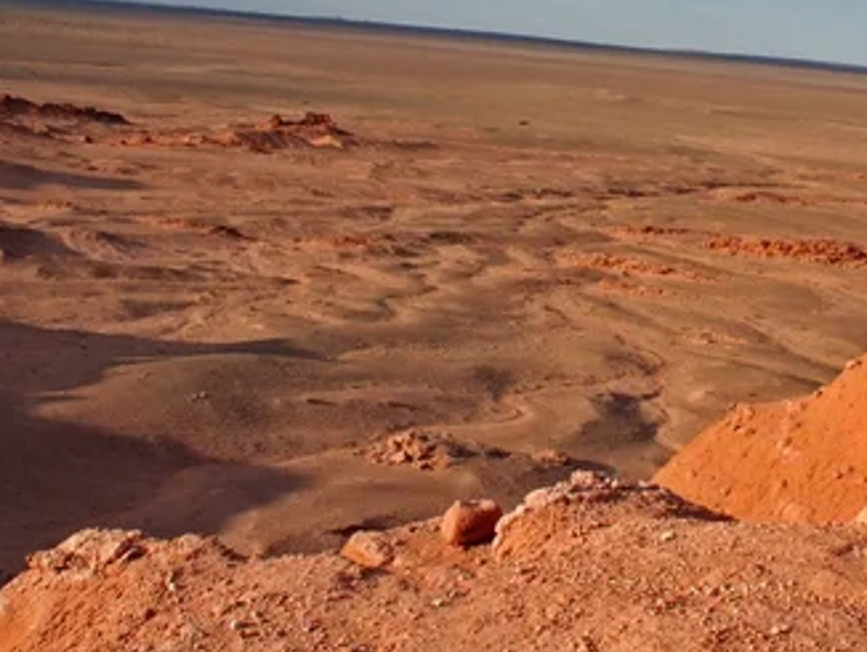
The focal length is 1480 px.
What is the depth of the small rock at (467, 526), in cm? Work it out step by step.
Endpoints: (440, 522), (499, 522)
Real span: about 19.8 cm
Span in pixels = 499 - 440 = 59 px
Distance = focal length * real span / span in pixels = 1480 * 19.8 / 59 = 496.7 cm
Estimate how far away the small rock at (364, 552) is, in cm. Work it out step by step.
Endpoints: (340, 550), (395, 550)
Real span: about 18.0 cm
Span in pixels = 395 - 340 = 55 px
Distance = focal length * real span / span in pixels = 1480 * 18.0 / 55 = 484.4 cm
